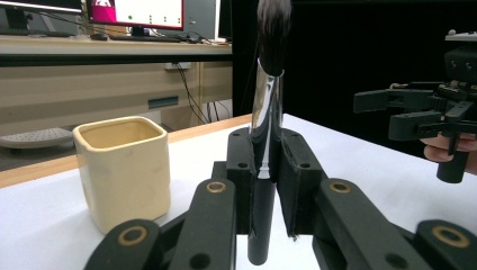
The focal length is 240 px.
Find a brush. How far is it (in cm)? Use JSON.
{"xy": [273, 11], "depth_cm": 7.2}
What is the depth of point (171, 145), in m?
0.485
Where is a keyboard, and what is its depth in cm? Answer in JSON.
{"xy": [12, 30], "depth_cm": 124.6}
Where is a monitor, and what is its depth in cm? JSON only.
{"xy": [141, 15], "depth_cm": 163.7}
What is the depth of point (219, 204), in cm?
6.2
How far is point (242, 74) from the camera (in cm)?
160.8
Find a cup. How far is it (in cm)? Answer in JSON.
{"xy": [140, 190], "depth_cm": 25.6}
